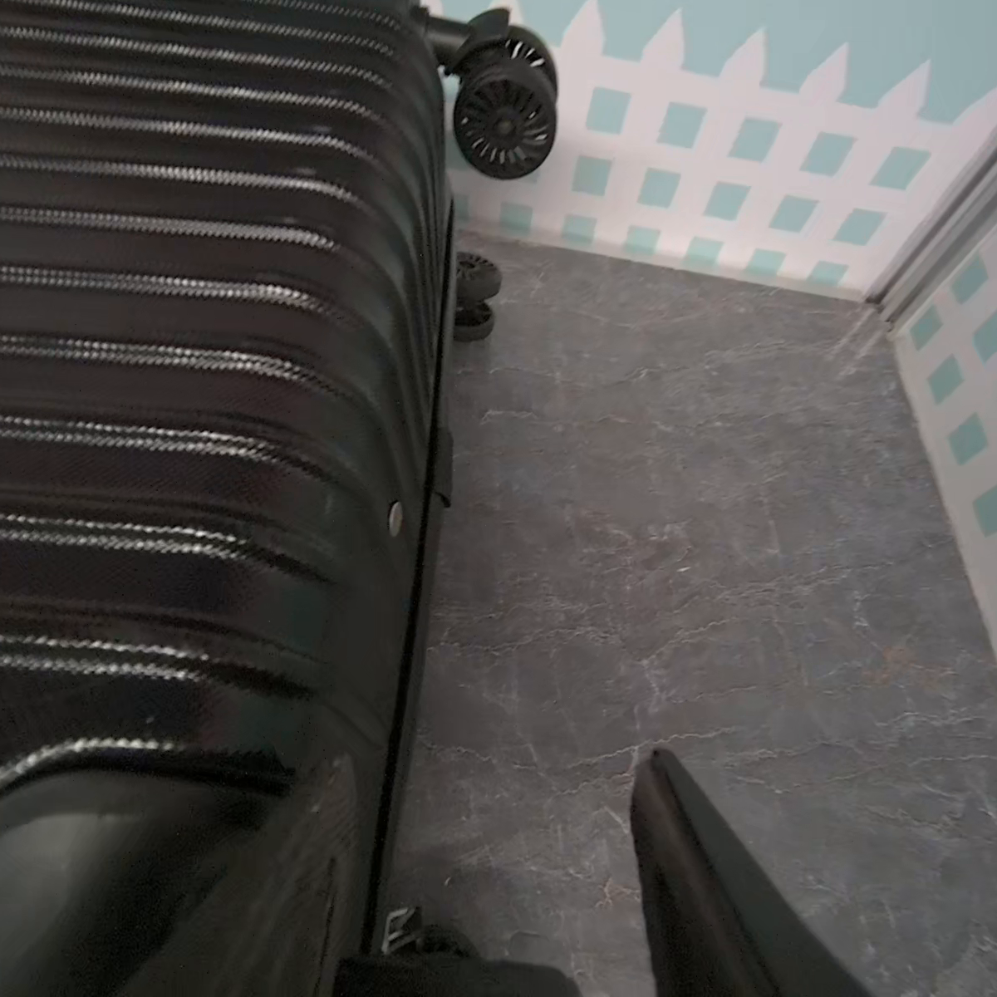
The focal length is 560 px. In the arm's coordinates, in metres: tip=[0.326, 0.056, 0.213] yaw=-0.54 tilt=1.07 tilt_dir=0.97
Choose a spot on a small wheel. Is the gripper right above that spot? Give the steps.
Small wheel: at (476, 320)
Going straight down, the gripper lands at: (449, 866)
Error right in the image ≈ 0.003 m
Error up in the image ≈ 0.337 m
Image right, in the arm's axes = (cos(yaw), sin(yaw)) = (cos(-0.54), sin(-0.54)) = (0.858, -0.514)
Image up, in the arm's axes = (-sin(yaw), cos(yaw)) = (0.514, 0.858)
Move = error right × image right + error up × image up = 0.003 × (0.858, -0.514) + 0.337 × (0.514, 0.858) = (0.176, 0.288) m
New position = tip + move = (0.326, 0.056) + (0.176, 0.288) = (0.502, 0.344) m
Length of the move = √(0.176² + 0.288²) = 0.338 m
Lined up (within 0.02 m)? 0.338 ≥ 0.02, so no
